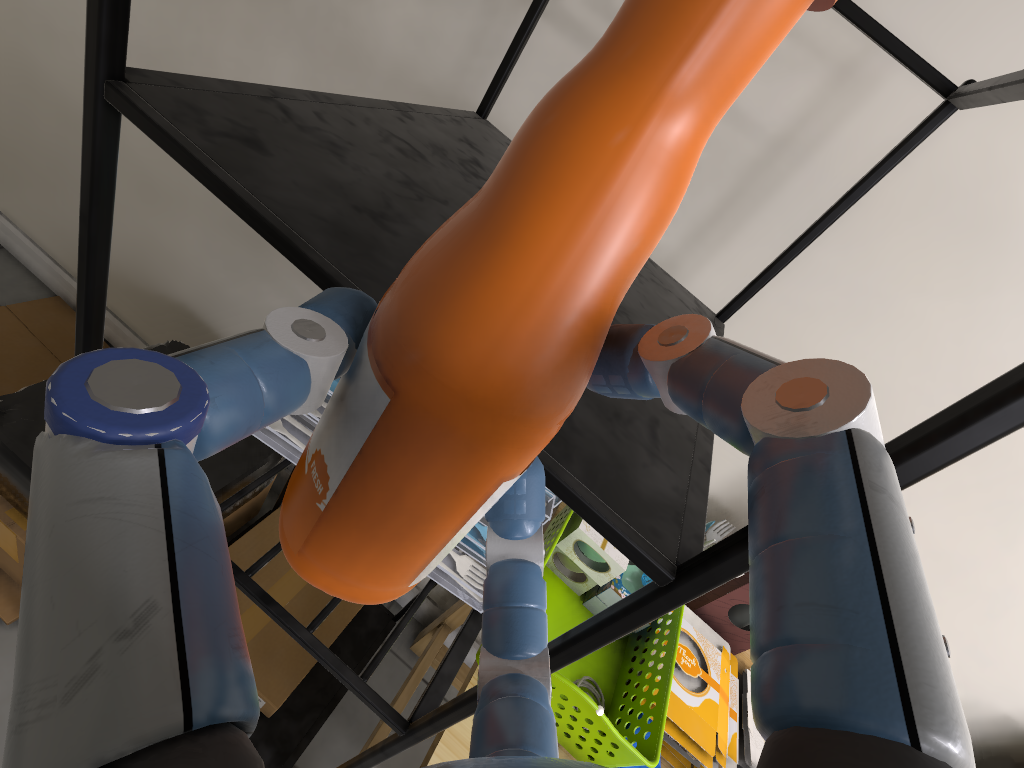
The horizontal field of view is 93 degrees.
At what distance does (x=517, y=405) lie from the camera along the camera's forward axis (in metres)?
0.091

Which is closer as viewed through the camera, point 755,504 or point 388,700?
point 755,504

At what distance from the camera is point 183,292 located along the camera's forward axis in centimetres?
117.8

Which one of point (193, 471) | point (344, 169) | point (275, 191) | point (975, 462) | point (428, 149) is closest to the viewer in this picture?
point (193, 471)

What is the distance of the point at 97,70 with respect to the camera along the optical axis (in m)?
0.247

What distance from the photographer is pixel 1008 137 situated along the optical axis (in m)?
0.525

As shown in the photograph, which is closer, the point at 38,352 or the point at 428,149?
the point at 428,149

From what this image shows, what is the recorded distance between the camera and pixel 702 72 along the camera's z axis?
0.264 ft

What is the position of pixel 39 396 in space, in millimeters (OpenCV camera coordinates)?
(-804, 21, 826)

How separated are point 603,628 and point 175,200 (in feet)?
4.066

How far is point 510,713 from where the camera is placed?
0.347ft

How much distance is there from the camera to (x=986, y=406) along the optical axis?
0.158 metres

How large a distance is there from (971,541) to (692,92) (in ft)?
3.065

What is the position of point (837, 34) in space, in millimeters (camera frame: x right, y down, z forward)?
(365, -392, 545)

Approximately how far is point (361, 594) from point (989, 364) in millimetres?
809

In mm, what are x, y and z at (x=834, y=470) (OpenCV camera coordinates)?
(42, 11, 63)

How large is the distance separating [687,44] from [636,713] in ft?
2.237

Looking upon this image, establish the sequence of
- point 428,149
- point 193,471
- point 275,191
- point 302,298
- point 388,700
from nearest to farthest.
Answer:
point 193,471, point 275,191, point 428,149, point 302,298, point 388,700

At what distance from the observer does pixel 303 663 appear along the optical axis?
962 millimetres

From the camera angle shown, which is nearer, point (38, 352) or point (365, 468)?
point (365, 468)

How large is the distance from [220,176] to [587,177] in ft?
0.795

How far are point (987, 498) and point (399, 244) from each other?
0.857 m

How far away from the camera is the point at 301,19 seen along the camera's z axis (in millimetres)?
783
